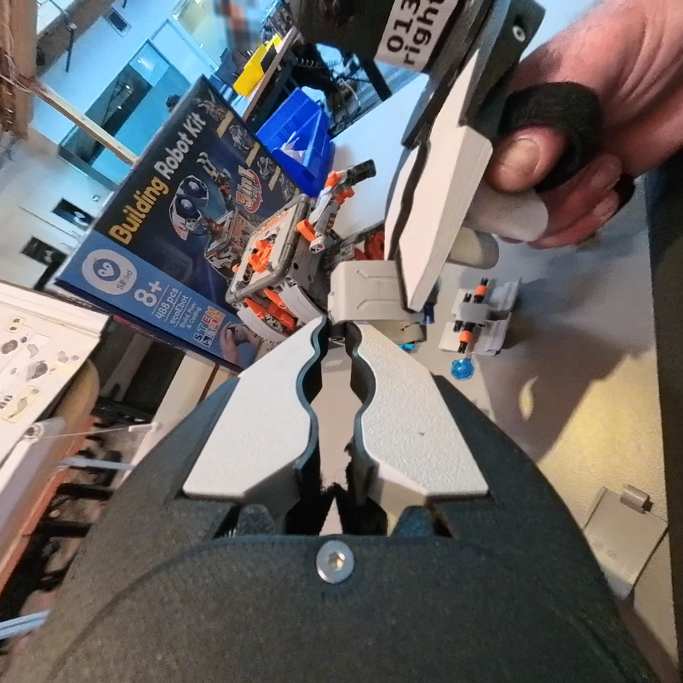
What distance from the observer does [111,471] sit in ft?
8.70

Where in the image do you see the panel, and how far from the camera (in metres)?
(364, 296), 0.121 metres

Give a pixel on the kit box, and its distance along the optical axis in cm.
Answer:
[163,237], 35.0 cm

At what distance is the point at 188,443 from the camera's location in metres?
0.07

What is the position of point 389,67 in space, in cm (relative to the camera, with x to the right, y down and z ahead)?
(41.6, -239.8, 276.0)

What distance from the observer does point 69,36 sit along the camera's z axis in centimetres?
485.3

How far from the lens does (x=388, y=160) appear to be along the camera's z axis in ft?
1.48

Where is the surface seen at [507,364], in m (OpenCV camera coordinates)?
(0.112, 0.016, 0.209)

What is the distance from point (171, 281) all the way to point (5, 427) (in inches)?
7.63

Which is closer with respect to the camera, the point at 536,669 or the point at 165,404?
the point at 536,669

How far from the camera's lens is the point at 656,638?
12.1cm

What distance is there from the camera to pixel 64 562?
207.9cm

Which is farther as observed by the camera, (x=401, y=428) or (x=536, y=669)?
(x=401, y=428)

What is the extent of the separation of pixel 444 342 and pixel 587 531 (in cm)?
13.8

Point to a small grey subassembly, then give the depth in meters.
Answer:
(479, 320), 0.224 meters

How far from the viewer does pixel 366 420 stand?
79 mm

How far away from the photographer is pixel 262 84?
2063mm

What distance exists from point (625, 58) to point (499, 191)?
65 millimetres

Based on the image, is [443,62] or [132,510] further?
[443,62]

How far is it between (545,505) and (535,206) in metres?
0.12
